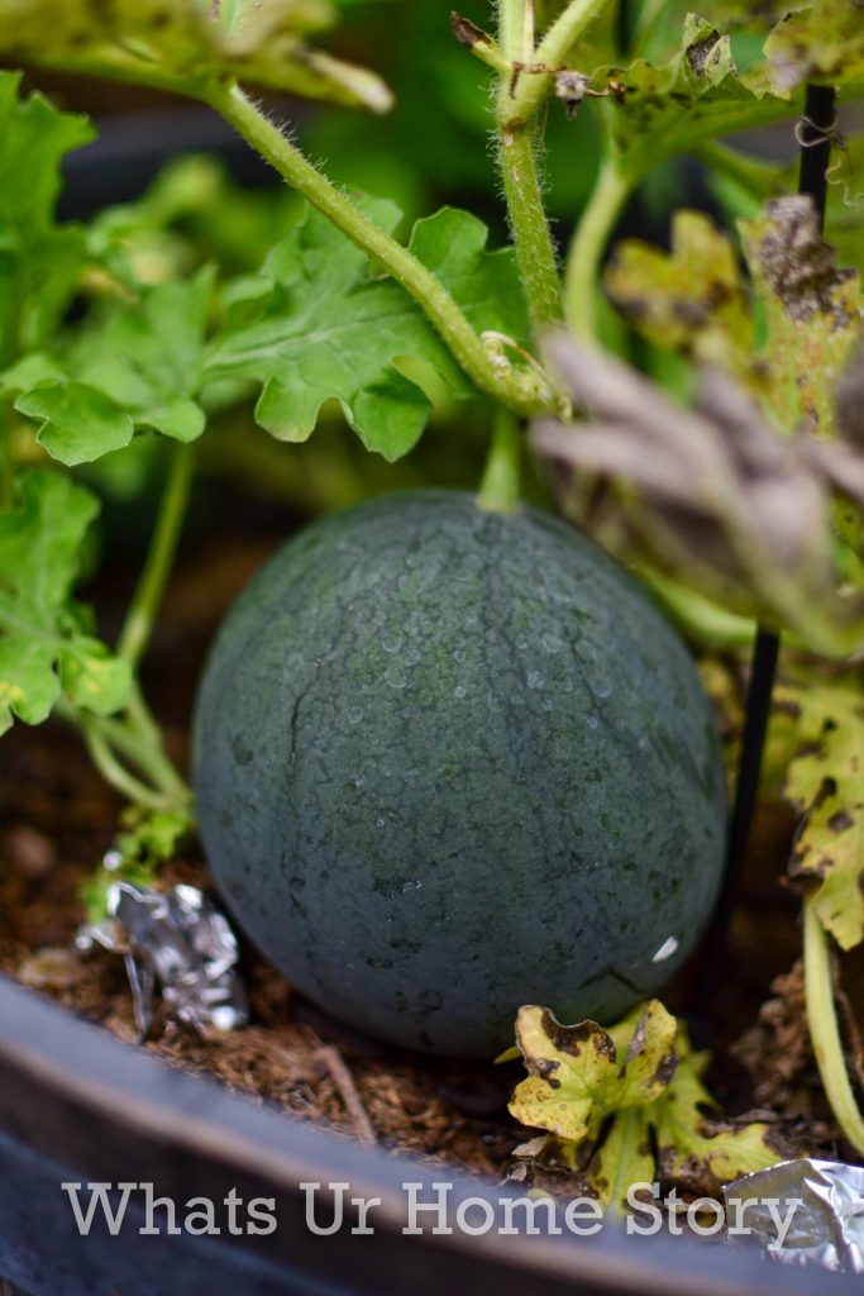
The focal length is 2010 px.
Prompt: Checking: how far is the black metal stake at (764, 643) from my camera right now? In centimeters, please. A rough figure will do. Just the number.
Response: 72

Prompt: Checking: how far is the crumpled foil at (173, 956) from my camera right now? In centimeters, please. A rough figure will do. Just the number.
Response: 76

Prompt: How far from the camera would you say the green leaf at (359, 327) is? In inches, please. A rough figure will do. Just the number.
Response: 29

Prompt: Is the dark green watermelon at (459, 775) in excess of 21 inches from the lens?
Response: Yes.

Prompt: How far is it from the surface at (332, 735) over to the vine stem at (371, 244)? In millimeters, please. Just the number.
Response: 169

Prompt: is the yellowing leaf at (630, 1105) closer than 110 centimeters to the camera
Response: Yes.

